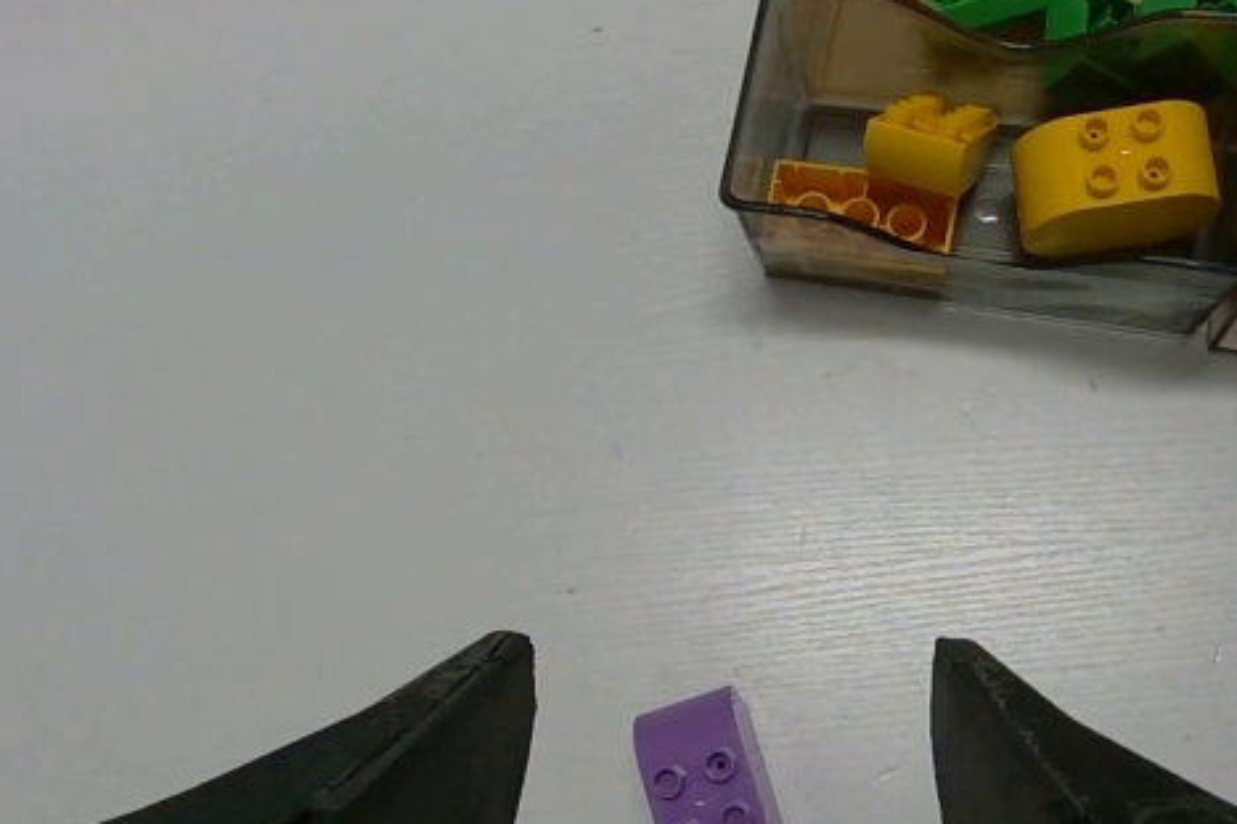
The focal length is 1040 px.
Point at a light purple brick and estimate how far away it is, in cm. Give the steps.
Pixel: (711, 804)
Edge pixels: (656, 822), (770, 786)
Size in pixels = √((770 − 656)² + (822 − 786)²) = 120 px
Real size ≈ 3.4 cm
Distance from the camera = focal length × real size / size in pixels = 1040 × 3.4 / 120 = 29.5 cm
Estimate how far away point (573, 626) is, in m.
0.357
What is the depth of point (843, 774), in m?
0.335
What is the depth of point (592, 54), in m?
0.408
